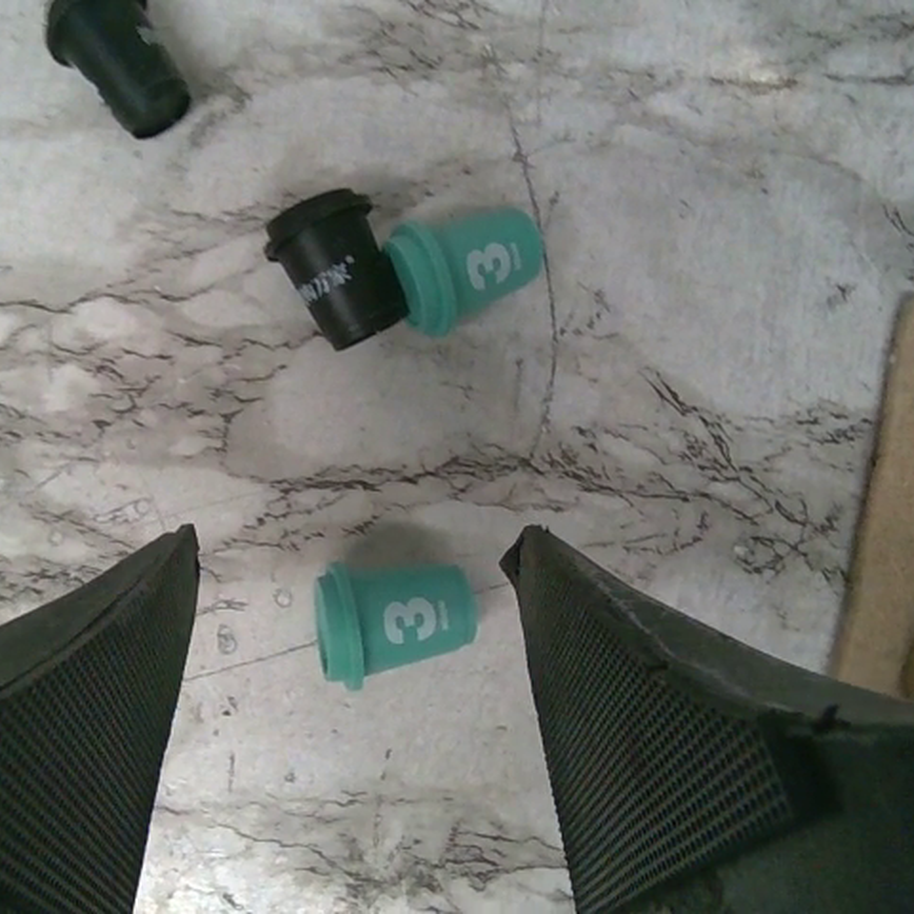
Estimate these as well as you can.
For the fingers to line up with the marble, the hand should shift 10.5 cm left.
The gap from the gripper tips to the black coffee capsule at (x=322, y=242) is around 10.8 cm.
Counting only the direction the gripper points, the marble is ahead of the jaw tips by 10.4 cm.
